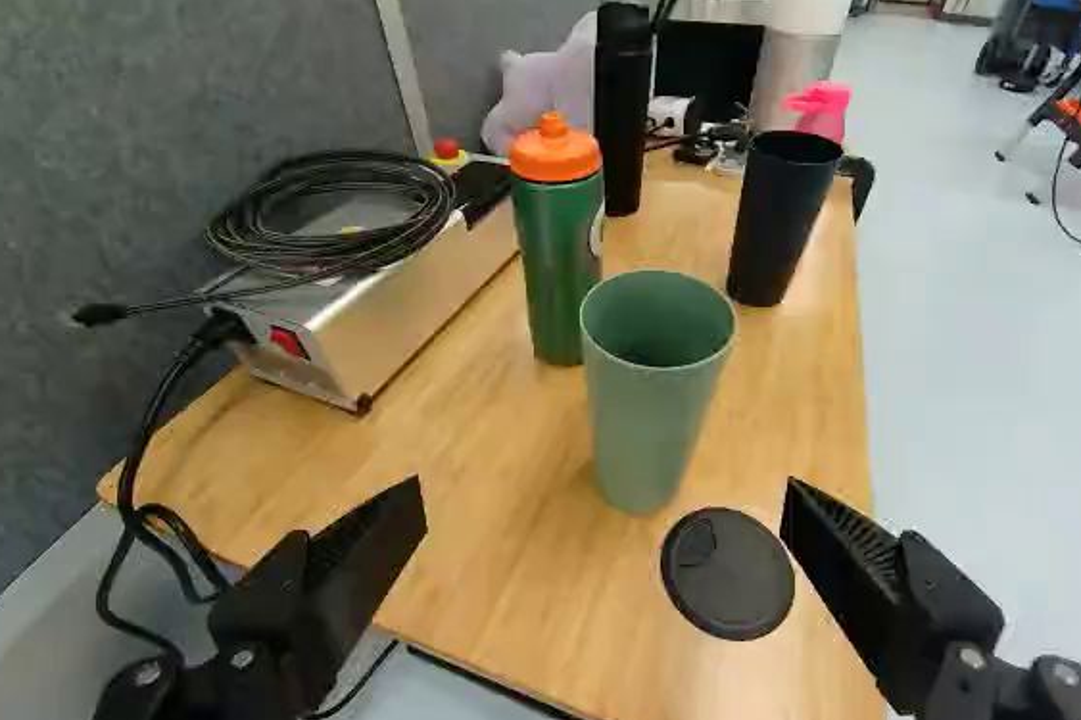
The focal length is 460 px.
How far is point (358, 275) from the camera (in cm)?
38.5
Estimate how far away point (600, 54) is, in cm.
53.3
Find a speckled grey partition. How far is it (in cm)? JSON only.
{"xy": [164, 114], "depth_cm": 37.3}
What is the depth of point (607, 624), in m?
0.297
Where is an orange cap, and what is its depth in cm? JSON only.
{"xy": [553, 152], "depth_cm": 32.2}
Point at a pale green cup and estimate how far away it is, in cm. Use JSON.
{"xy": [649, 408], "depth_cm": 24.8}
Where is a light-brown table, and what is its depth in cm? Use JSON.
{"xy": [521, 567], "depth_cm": 32.2}
